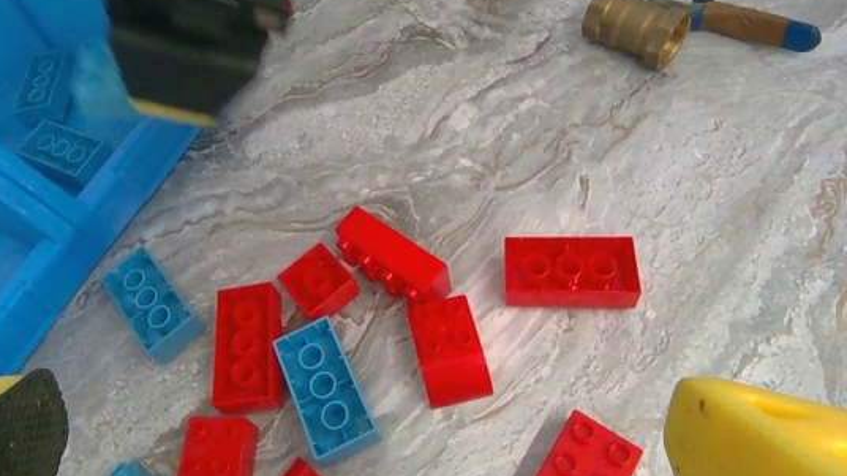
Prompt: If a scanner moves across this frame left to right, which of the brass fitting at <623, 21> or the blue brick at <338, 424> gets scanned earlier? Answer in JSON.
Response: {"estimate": "the blue brick"}

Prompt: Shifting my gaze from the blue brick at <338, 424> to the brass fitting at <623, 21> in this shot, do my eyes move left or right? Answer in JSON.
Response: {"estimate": "right"}

